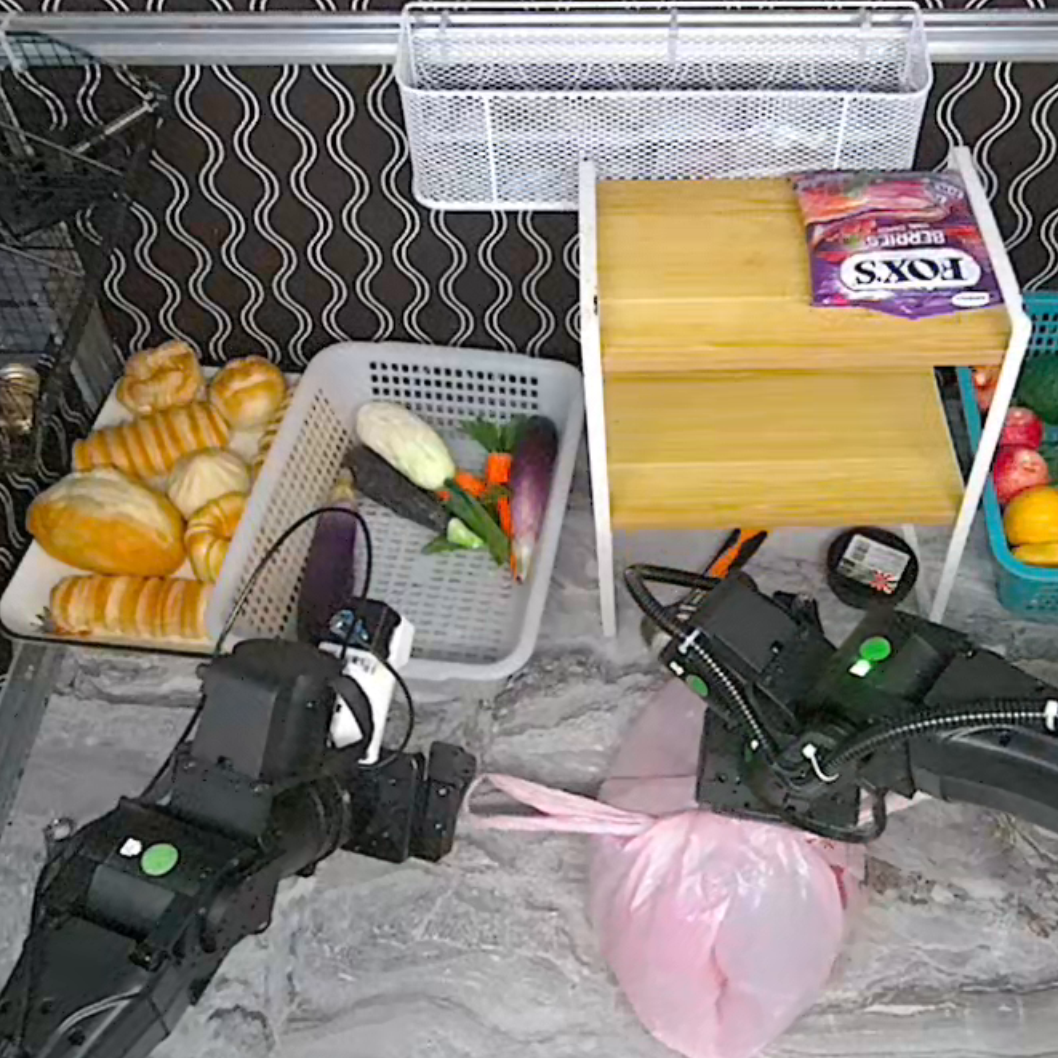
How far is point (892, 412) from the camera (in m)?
0.997
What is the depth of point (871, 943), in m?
0.882
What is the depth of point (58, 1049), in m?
0.475
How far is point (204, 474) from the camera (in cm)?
109.6
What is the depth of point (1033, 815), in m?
0.534
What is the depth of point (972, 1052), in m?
0.834
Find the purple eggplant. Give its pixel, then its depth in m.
(533, 469), 1.077 m
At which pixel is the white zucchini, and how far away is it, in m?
(402, 439), 1.093 m
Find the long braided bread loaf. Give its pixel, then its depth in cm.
(125, 609), 103.2 cm
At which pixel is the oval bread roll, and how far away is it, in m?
(92, 520), 1.056 m
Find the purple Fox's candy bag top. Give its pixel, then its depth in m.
(909, 247), 0.817 m
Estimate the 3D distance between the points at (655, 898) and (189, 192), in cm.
75.7
